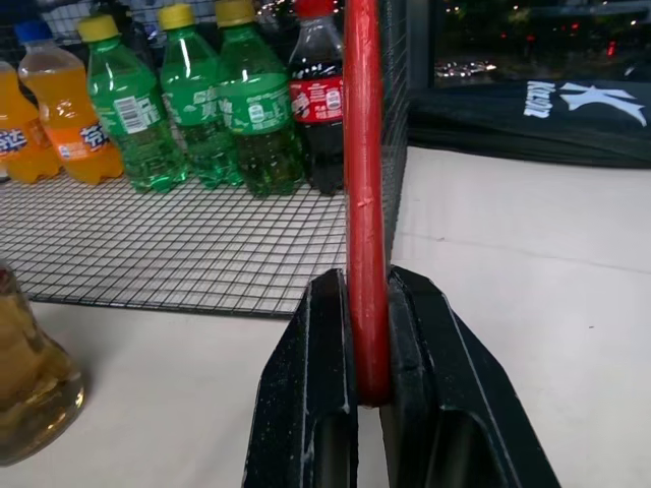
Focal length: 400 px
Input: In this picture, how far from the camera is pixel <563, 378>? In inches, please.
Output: About 7.4 inches.
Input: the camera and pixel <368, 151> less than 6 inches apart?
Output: yes
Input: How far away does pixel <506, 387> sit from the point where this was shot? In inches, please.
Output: Close to 2.4 inches.
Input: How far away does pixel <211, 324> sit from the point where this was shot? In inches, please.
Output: I'd say 9.6 inches.
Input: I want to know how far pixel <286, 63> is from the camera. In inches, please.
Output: Depth: 13.4 inches.
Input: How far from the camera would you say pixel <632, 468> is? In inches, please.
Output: About 6.0 inches.
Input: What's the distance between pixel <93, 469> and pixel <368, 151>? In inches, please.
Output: My estimate is 7.5 inches.
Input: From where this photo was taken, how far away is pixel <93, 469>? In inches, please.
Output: Looks like 7.0 inches.
